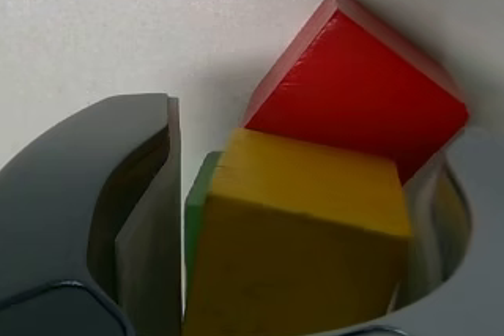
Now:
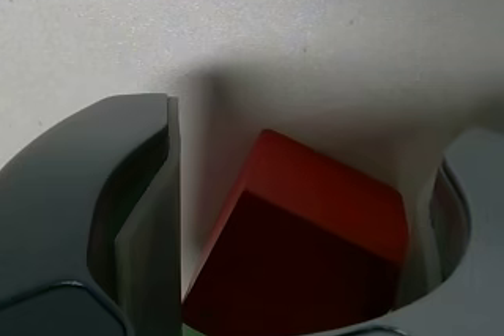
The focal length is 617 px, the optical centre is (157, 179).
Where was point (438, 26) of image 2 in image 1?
out of view
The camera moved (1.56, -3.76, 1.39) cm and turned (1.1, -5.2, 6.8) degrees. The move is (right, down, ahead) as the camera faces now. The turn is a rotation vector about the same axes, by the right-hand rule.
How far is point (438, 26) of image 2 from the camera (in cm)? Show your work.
Same point in image 1: out of view, so can't triangulate
Estimated depth ≈ 13.7 cm
